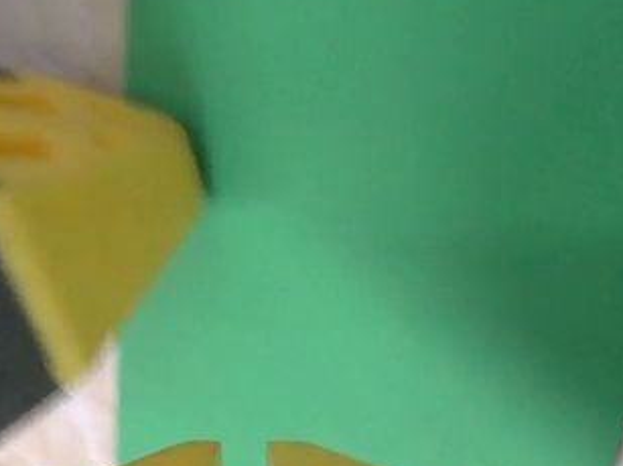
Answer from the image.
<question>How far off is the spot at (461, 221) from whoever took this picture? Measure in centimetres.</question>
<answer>11</answer>
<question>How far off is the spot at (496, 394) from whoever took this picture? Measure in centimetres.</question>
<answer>11</answer>
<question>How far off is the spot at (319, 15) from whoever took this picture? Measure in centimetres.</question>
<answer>11</answer>
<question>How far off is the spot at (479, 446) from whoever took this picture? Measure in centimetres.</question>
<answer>11</answer>
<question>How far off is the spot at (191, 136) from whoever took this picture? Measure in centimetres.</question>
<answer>13</answer>
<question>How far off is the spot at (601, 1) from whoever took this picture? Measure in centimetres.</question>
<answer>9</answer>
